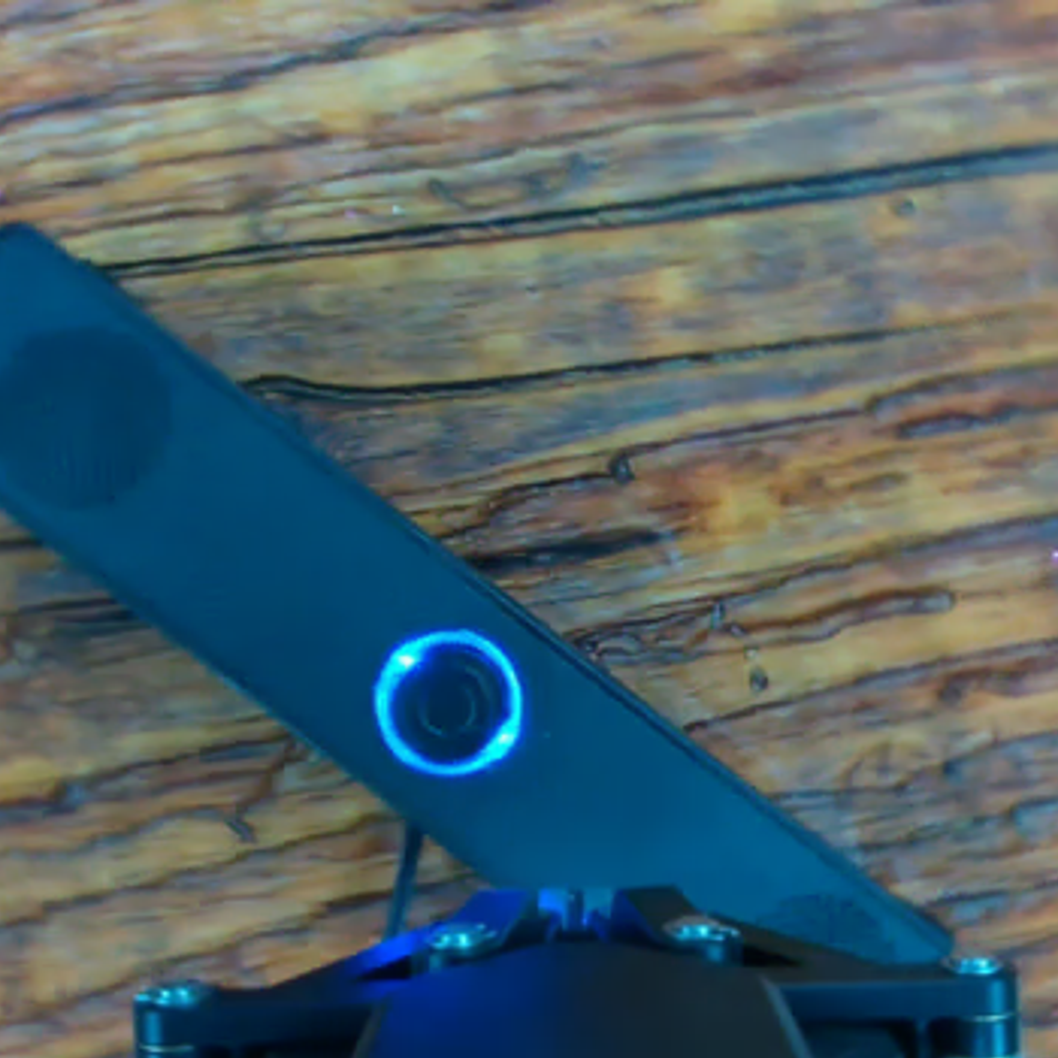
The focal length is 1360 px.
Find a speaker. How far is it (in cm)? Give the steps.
Pixel: (40, 388)
Opposite edges: (339, 759), (479, 578)
Apparent size = sqrt((479 - 339)^2 + (759 - 578)^2) = 229 px
True size: about 5.7 cm
Depth = focal length * true size / apparent size = 1360 * 5.7 / 229 = 33.9 cm
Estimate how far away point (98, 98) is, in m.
0.39
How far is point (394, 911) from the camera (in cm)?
39.4
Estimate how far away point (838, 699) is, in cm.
39.4
